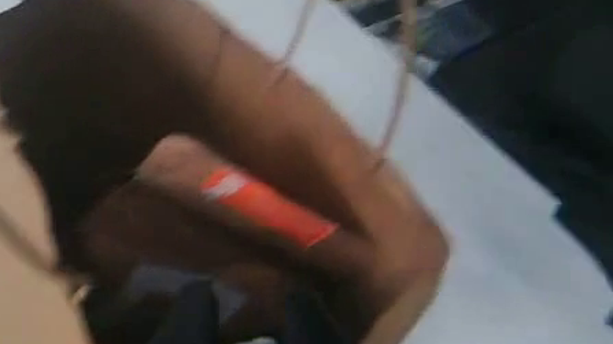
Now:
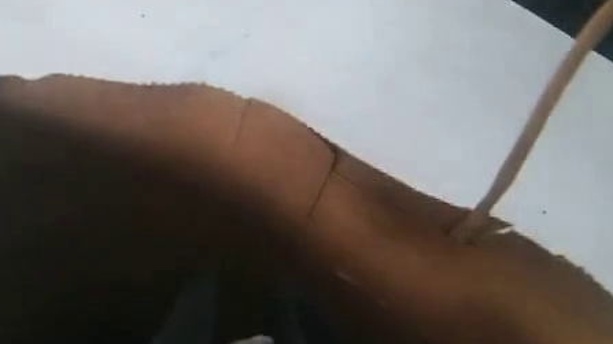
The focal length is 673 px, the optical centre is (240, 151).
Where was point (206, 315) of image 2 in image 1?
on the gripper
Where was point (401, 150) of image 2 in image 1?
hidden
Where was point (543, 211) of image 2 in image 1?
hidden
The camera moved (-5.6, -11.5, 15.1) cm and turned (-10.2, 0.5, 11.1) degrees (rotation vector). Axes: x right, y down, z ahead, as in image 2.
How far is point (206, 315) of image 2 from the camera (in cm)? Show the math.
Match in image 1: it moves with the camera, so can't triangulate
Depth ≈ 10.1 cm
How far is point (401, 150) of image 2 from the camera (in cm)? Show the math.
Match in image 1: hidden, so can't triangulate
Depth ≈ 53.5 cm
